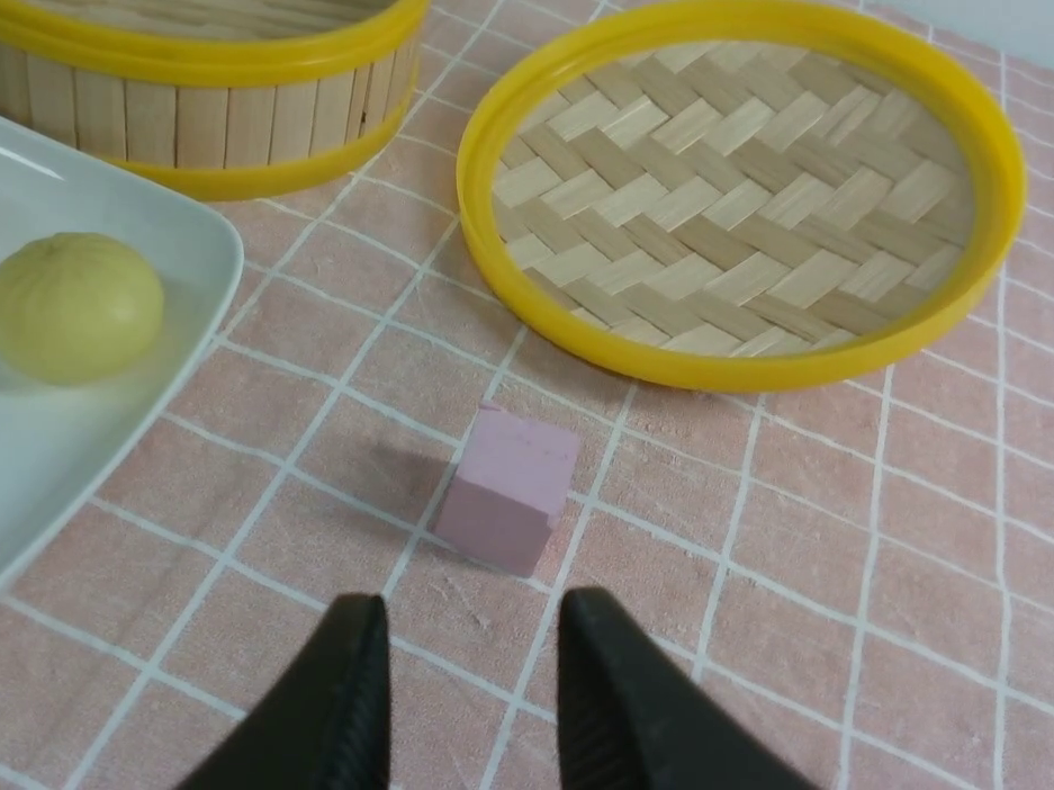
Give your best guess for how wide the pink cube is.
A) 1.7 cm
B) 3.4 cm
=> B
Tell me the distance between the camera and the pink cube.
A) 21.6 cm
B) 30.5 cm
=> B
Next: overall length of the pink cube.
A) 4.7 cm
B) 2.1 cm
C) 10.4 cm
D) 1.0 cm
=> A
